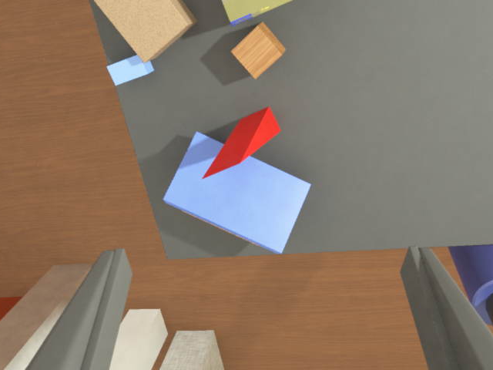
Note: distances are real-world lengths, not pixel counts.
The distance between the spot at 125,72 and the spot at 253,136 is 212 mm.
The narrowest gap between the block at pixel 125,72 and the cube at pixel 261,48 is 118 mm.
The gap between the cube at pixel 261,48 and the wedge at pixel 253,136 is 45 mm.
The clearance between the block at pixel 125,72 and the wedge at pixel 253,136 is 130 mm.
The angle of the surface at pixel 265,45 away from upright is 90 deg.
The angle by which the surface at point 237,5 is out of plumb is 90 deg.
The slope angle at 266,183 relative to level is 39 deg.
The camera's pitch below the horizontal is 62 deg.
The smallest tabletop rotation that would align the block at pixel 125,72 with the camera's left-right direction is 20 deg.
